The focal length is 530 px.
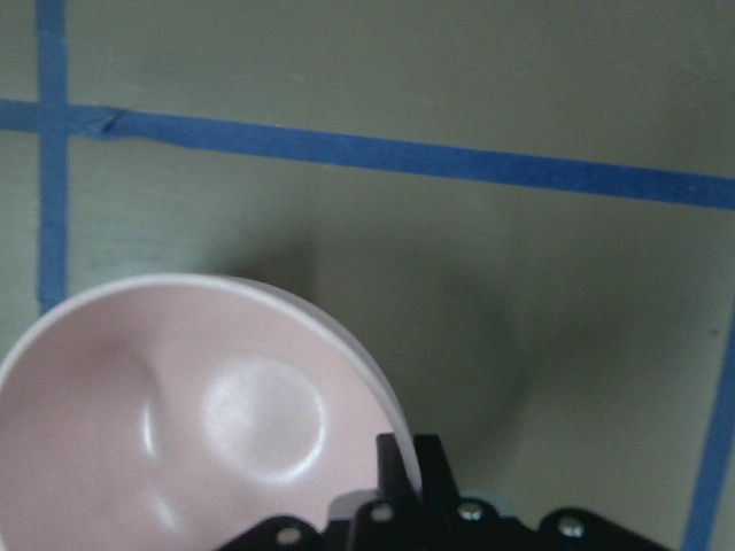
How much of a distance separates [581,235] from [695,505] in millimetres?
106

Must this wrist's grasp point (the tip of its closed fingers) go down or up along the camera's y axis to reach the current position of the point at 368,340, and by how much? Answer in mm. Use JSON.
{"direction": "up", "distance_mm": 36}

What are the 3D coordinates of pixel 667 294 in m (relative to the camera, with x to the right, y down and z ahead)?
(0.098, 0.006, 0.175)

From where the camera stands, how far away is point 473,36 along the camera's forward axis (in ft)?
0.54

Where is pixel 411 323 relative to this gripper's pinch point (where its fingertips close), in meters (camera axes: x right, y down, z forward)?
(0.002, -0.042, 0.019)

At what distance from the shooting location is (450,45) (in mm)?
165

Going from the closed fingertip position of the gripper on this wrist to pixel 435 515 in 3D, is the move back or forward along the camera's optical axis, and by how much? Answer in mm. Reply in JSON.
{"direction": "back", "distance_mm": 45}

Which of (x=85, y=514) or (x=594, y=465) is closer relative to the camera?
(x=85, y=514)

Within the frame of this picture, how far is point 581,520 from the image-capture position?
106 millimetres

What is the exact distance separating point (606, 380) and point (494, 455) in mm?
46

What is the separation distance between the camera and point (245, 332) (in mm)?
171

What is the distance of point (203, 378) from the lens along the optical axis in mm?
181

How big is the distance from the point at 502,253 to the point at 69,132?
0.15 m

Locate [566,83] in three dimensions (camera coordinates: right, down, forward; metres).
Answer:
(0.062, -0.060, 0.166)

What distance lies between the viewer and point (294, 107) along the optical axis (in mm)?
170

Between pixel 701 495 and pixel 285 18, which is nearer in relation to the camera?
pixel 285 18

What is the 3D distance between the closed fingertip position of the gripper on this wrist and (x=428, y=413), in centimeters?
2.7

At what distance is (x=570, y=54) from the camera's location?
164 millimetres

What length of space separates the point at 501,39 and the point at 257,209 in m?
0.09

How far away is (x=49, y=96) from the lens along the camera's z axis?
173 mm

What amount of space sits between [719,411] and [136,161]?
0.21 meters

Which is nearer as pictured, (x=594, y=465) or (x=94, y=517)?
(x=94, y=517)

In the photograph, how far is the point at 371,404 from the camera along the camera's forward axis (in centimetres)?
16.4

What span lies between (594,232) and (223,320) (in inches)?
4.81

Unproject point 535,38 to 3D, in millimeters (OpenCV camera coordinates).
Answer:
(51, -74, 164)
